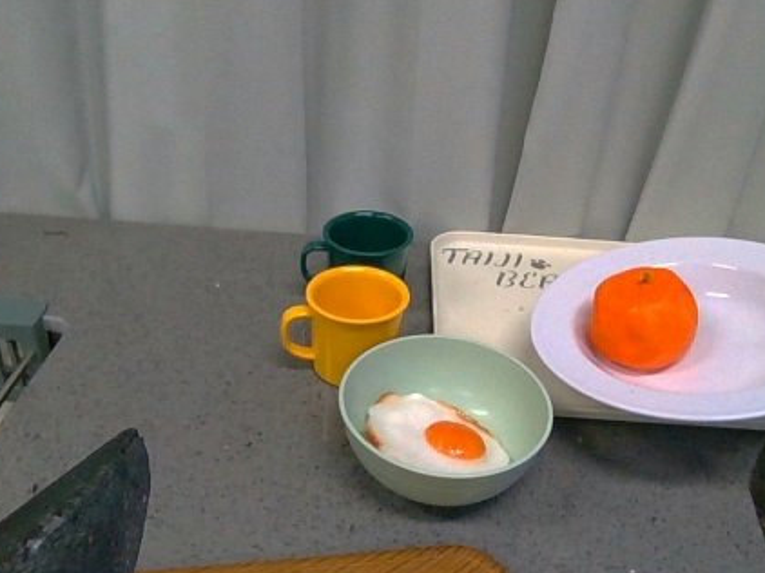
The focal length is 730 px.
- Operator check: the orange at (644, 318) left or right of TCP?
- Right.
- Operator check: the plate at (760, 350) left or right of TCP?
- Right.
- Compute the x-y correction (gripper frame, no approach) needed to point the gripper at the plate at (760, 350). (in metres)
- 0.238 m right, 0.180 m down.
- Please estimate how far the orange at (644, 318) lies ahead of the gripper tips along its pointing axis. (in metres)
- 0.323 m.
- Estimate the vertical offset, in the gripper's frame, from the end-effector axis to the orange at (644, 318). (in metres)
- 0.161 m down.
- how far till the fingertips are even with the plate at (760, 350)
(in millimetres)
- 315 mm.
